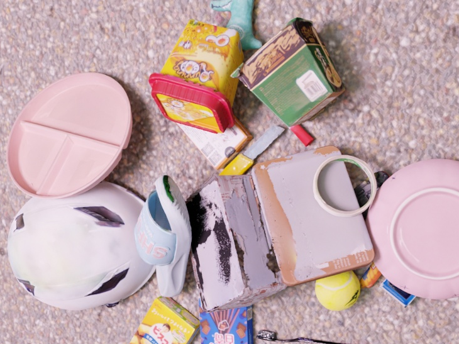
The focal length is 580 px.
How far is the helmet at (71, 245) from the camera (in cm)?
94.8
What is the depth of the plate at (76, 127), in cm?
92.5
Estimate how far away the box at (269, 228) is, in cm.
81.0
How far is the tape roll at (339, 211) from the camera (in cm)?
77.9
